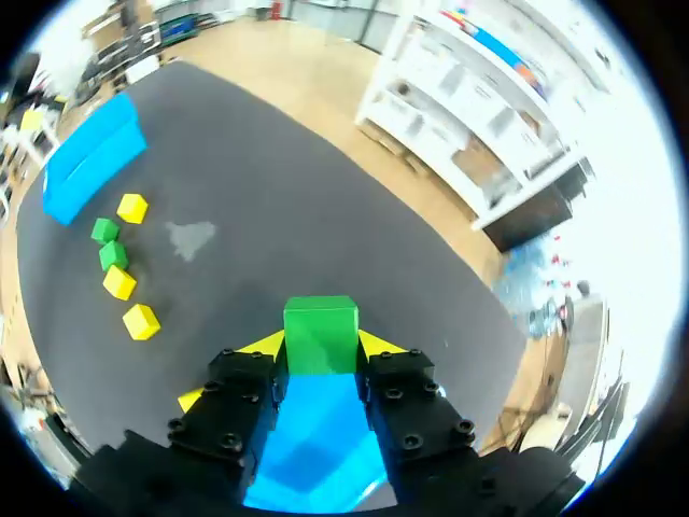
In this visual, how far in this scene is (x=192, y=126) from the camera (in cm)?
30.1

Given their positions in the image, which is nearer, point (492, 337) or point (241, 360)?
point (241, 360)

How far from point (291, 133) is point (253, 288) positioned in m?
0.249

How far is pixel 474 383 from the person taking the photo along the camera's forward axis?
9.88 inches

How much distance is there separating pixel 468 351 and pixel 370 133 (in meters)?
1.459

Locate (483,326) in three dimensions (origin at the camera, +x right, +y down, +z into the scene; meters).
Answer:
(0.241, 0.119, 0.286)

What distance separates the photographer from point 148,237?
0.231m

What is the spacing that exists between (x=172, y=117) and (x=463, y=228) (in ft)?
4.953

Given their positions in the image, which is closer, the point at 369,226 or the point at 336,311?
the point at 336,311

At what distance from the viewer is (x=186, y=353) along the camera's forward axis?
20.1 centimetres

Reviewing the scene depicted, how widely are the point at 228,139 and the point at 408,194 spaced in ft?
3.816

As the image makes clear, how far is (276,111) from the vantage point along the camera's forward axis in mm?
343

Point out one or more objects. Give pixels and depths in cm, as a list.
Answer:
- green cube (320,337): 10.3 cm

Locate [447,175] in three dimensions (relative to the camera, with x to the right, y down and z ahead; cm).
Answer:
(71.9, -47.4, 122.2)

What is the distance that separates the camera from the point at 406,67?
2.960ft

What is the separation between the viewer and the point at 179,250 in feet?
0.777

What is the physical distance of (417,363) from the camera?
0.080 meters

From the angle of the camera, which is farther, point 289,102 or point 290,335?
point 289,102
